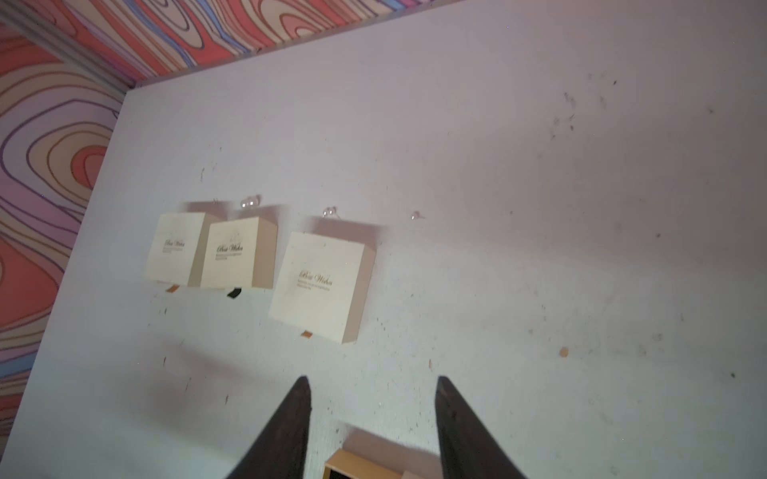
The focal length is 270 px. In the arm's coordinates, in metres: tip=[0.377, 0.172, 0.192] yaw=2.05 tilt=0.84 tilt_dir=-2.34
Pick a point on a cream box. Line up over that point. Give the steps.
Cream box: at (177, 252)
Where the gripper would land: (433, 357)
Offset right in the image ~ -0.323 m
Offset up in the image ~ 0.113 m
Image right, in the arm's axes = (cos(yaw), sin(yaw)) = (cos(2.05), sin(2.05)) = (-0.461, 0.887)
Image up, in the arm's axes = (-sin(yaw), cos(yaw)) = (-0.887, -0.461)
Move = offset right * image right + offset up * image up = -0.323 * (-0.461, 0.887) + 0.113 * (-0.887, -0.461) = (0.049, -0.339) m
Target = tip + move = (0.377, 0.172) + (0.049, -0.339) = (0.426, -0.167) m
Distance to move = sqrt(0.049**2 + (-0.339)**2) = 0.343 m
Lined up to begin with (within 0.02 m)? 0.343 >= 0.02, so no
